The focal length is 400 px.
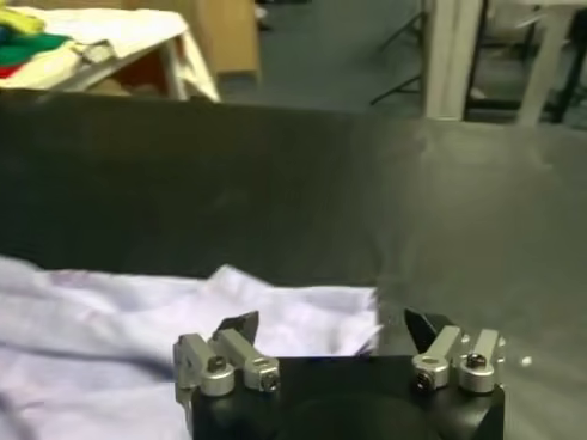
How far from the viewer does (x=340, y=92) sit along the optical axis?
8.578 feet

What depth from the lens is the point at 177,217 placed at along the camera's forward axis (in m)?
0.442

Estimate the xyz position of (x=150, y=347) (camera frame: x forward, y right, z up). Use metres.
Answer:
(0.294, -0.106, -0.094)

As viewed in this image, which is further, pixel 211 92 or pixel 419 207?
pixel 211 92

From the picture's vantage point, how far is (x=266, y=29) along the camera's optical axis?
3.900 m

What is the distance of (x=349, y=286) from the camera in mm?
343

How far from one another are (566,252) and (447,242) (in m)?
0.106

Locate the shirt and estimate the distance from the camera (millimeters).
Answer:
(109, 341), 301 millimeters

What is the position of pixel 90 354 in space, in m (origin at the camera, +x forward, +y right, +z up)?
(0.296, -0.150, -0.100)

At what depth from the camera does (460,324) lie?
303 mm

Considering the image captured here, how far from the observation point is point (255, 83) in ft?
9.344

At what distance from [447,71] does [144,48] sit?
86.2 centimetres

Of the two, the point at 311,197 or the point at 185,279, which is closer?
the point at 185,279

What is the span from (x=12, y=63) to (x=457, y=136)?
34.51 inches

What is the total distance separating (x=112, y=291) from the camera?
0.347m

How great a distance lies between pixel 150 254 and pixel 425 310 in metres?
0.268

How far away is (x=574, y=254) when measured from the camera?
0.346m

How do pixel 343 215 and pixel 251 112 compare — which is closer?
pixel 343 215
